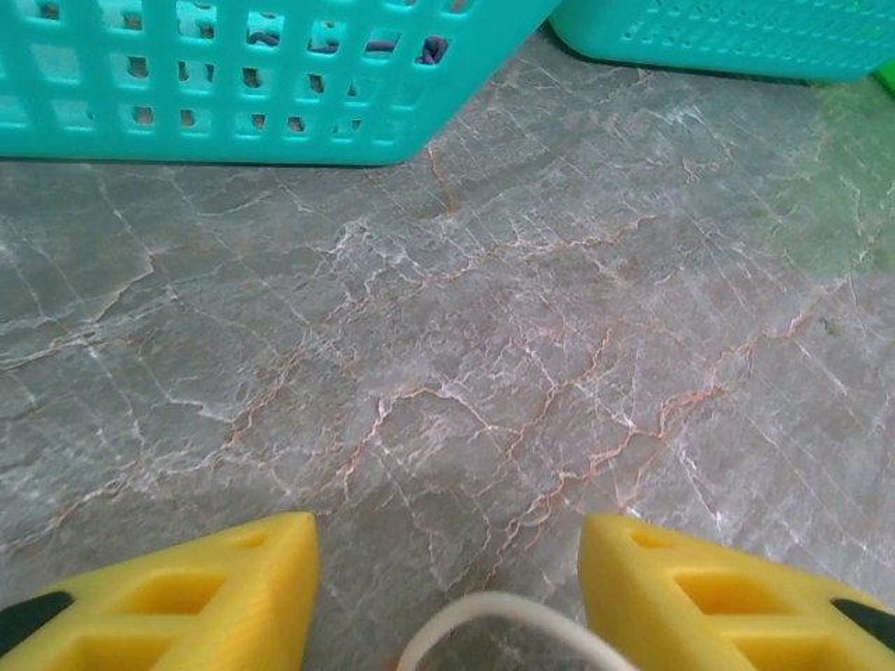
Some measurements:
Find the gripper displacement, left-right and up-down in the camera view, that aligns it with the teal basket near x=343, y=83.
21 mm to the left, then 70 mm up
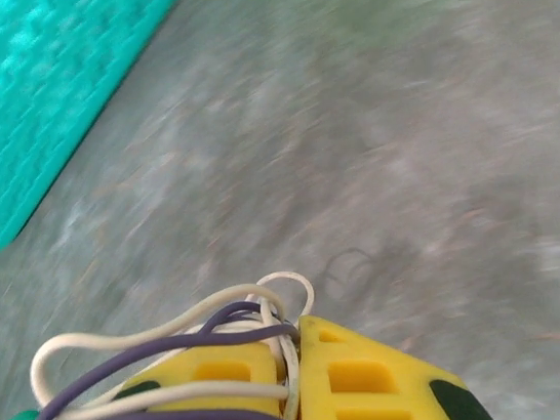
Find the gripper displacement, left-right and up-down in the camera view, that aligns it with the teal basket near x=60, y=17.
82 mm to the left, then 65 mm up
